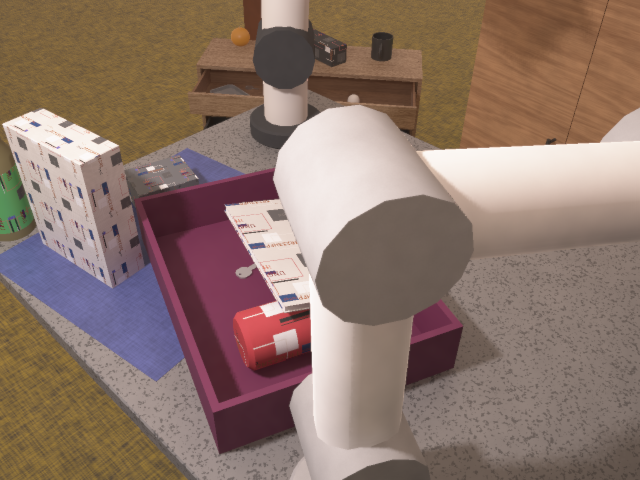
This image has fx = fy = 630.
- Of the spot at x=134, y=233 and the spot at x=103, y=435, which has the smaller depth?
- That would be the spot at x=134, y=233.
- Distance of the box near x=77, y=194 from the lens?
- The camera is 79.4 cm from the box near x=77, y=194.
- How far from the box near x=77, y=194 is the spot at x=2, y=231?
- approx 22.9 cm
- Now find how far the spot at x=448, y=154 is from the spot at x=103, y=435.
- roughly 152.1 cm
